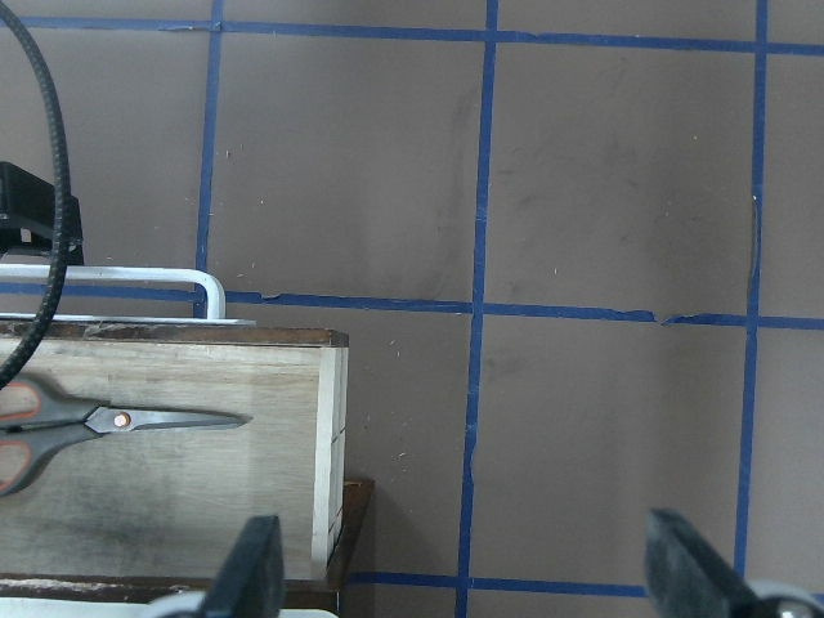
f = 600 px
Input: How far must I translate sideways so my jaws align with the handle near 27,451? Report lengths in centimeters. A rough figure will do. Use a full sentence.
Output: The left-right offset of the handle near 27,451 with respect to the end effector is 24 centimeters to the left.
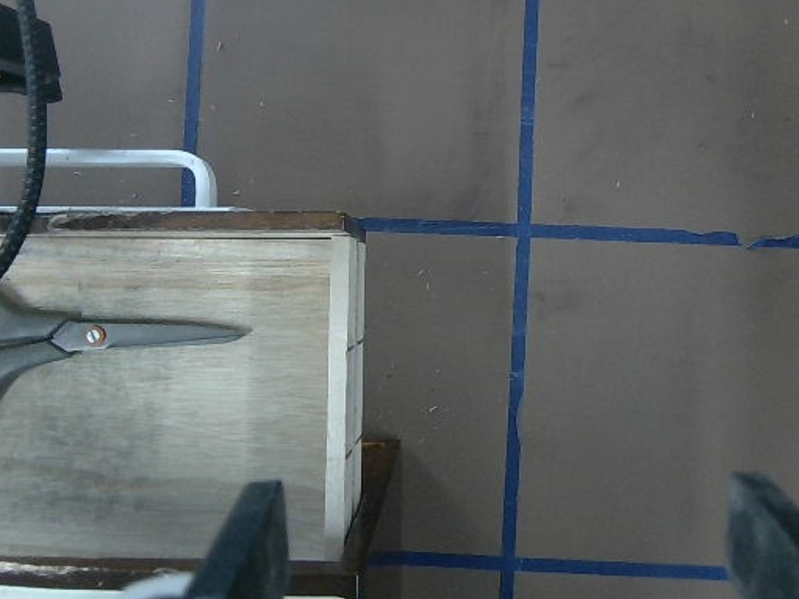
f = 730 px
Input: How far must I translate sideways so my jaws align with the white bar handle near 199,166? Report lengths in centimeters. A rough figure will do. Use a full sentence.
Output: The left-right offset of the white bar handle near 199,166 with respect to the end effector is 14 centimeters to the left.
